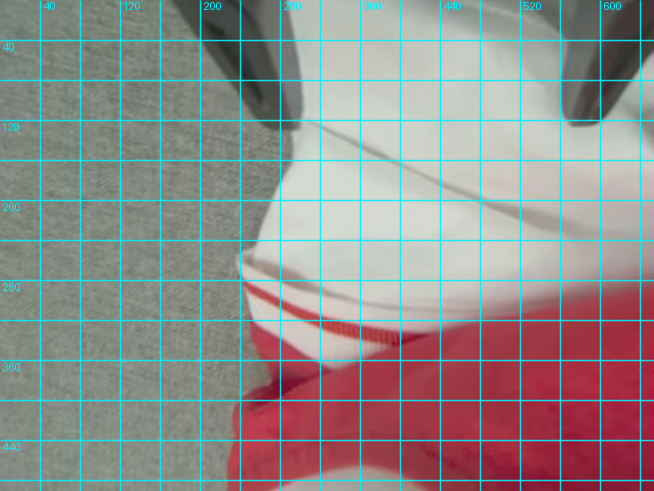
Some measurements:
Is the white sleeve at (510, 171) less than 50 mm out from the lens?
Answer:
No
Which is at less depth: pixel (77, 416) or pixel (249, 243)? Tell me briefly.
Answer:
Pretty sure it's pixel (249, 243).
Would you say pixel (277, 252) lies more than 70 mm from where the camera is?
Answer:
Yes
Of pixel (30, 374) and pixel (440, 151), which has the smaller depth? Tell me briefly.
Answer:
Pixel (440, 151) is the nearer one.
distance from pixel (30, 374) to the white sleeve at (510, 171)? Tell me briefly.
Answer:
Around 145 mm.
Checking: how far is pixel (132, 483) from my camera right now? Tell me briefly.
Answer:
Estimated at 211 mm.
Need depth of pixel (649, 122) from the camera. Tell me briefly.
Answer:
Around 112 mm.
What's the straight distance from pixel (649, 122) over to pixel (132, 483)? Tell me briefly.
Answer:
It comes to 175 mm.
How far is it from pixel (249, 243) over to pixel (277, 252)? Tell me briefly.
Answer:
My estimate is 17 mm.
